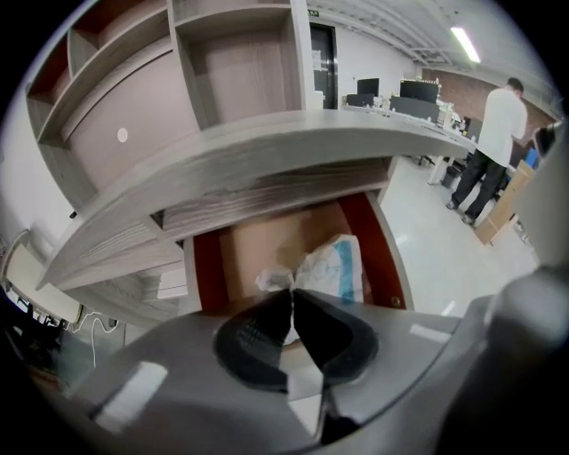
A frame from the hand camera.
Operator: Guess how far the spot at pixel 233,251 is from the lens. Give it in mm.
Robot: 157 mm
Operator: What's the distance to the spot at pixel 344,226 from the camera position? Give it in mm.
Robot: 167 mm
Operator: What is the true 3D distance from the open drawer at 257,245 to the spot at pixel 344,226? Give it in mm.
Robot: 114 mm
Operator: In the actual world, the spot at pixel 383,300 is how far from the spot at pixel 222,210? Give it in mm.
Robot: 191 mm
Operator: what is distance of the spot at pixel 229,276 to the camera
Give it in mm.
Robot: 148 mm
